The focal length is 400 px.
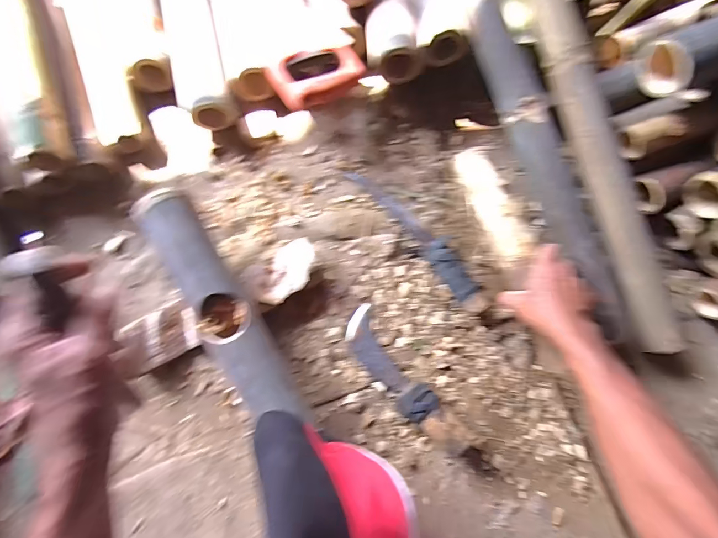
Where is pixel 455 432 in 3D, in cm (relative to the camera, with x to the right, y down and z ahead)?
(13.2, 22.3, 53.5)

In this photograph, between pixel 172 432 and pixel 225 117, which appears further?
pixel 225 117

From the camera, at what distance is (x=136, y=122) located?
23.92 inches

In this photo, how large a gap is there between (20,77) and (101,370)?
570 mm

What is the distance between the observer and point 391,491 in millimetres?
261

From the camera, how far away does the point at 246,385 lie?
18.73 inches

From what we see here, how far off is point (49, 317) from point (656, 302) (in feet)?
2.312

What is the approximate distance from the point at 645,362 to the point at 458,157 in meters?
0.430

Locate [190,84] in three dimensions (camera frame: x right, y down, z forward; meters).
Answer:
(-0.257, -0.280, 0.616)

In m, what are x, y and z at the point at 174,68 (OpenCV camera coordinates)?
(-0.277, -0.302, 0.610)

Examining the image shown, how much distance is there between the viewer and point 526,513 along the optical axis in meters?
0.542

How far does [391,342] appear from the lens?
59.7 centimetres

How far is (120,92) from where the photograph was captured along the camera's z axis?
23.73 inches

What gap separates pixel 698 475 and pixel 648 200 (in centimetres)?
42.9

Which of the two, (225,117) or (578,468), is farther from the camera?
(225,117)

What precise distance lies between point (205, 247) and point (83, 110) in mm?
301

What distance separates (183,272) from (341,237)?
23.8cm

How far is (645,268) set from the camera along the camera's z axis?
0.558 meters

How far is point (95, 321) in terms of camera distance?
0.988 feet

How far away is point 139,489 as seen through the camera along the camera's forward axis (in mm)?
547
